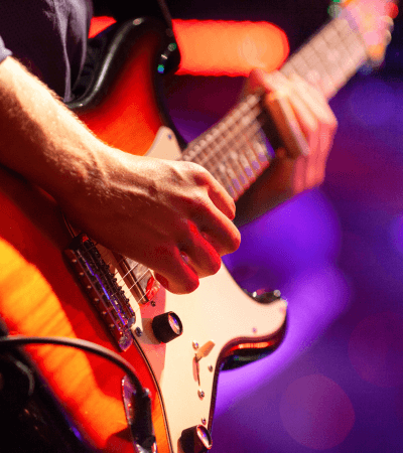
<question>From this vantage point, how far off is the surface at x=227, y=295?
(a) 0.532 m
(b) 0.885 m
(c) 0.320 m
(d) 1.473 m</question>
<answer>a</answer>
<question>The guitar bridge at x=102, y=289 is how far from the camera?
(a) 0.226 m
(b) 0.372 m</question>
<answer>b</answer>
<question>The surface at x=129, y=219 and the surface at x=120, y=73: which is further from the camera?
(a) the surface at x=120, y=73
(b) the surface at x=129, y=219</question>
<answer>a</answer>
